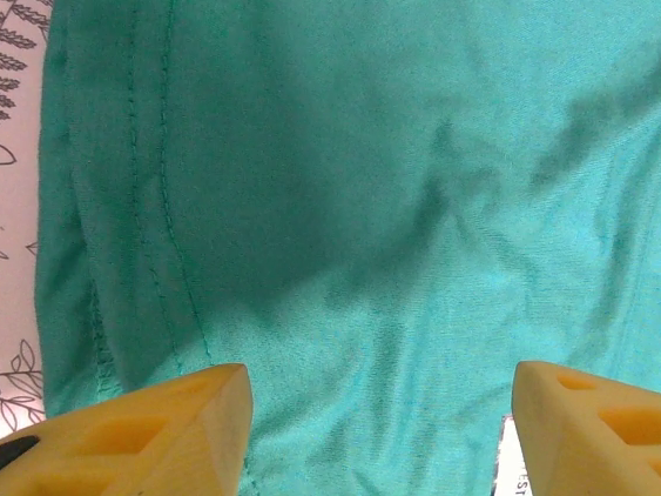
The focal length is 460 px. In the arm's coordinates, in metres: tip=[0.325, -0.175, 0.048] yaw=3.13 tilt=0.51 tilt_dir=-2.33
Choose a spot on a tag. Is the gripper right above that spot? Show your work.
Tag: at (512, 481)
Spot straight below the gripper: (338, 334)
Gap right in the image ≈ 0.059 m
Gap up in the image ≈ -0.059 m
Image right, in the arm's axes = (cos(yaw), sin(yaw)) = (cos(3.13), sin(3.13)) = (-1.000, 0.012)
Image up, in the arm's axes = (-sin(yaw), cos(yaw)) = (-0.012, -1.000)
Move = gap right * image right + gap up * image up = 0.059 * (-1.000, 0.012) + (-0.059) * (-0.012, -1.000) = (-0.058, 0.060) m
New position = tip + move = (0.325, -0.175) + (-0.058, 0.060) = (0.267, -0.115) m
Distance to move = sqrt((-0.058)^2 + 0.060^2) = 0.083 m
Lined up (within 0.02 m)? 0.083 >= 0.02, so no
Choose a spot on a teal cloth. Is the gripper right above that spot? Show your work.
Teal cloth: at (373, 169)
Spot straight below the gripper: (338, 334)
Gap right in the image ≈ 0.009 m
Gap up in the image ≈ 0.044 m
Image right, in the arm's axes = (cos(yaw), sin(yaw)) = (cos(3.13), sin(3.13)) = (-1.000, 0.012)
Image up, in the arm's axes = (-sin(yaw), cos(yaw)) = (-0.012, -1.000)
Move = gap right * image right + gap up * image up = 0.009 * (-1.000, 0.012) + 0.044 * (-0.012, -1.000) = (-0.010, -0.044) m
New position = tip + move = (0.325, -0.175) + (-0.010, -0.044) = (0.315, -0.219) m
Distance to move = sqrt((-0.010)^2 + (-0.044)^2) = 0.045 m
Lined up (within 0.02 m)? 0.045 >= 0.02, so no
